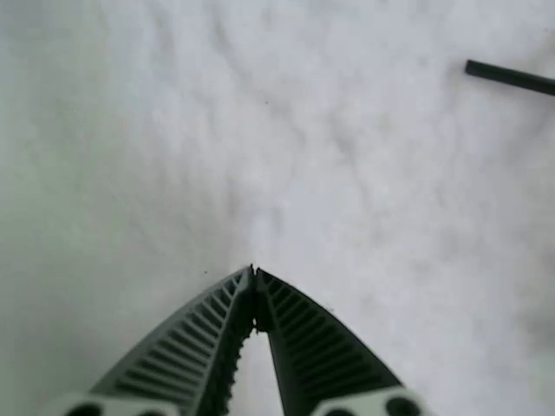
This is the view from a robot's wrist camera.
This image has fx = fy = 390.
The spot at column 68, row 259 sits 15 centimeters from the camera.
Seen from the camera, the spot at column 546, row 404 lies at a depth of 14 centimeters.
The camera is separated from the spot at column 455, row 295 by 14 centimeters.
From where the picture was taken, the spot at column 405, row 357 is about 14 centimeters away.
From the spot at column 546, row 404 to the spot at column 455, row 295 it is 5 centimeters.
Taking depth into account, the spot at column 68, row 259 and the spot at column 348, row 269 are 11 centimeters apart.
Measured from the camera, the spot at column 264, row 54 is 13 centimeters away.
